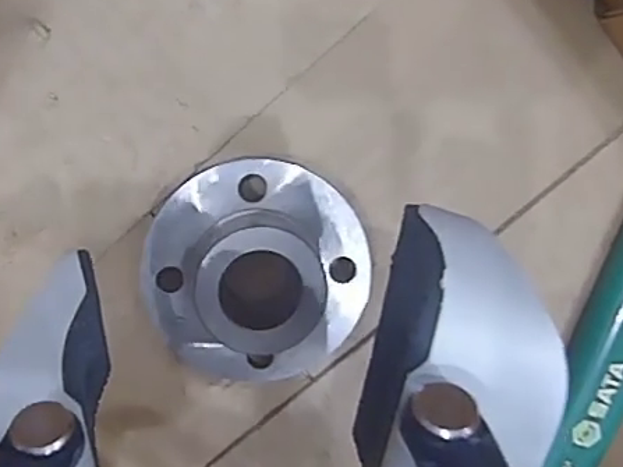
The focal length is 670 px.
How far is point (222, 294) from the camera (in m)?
0.161
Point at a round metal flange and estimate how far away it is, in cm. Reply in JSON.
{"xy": [258, 273], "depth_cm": 16.2}
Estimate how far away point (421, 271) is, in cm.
11.2
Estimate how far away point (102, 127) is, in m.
0.158
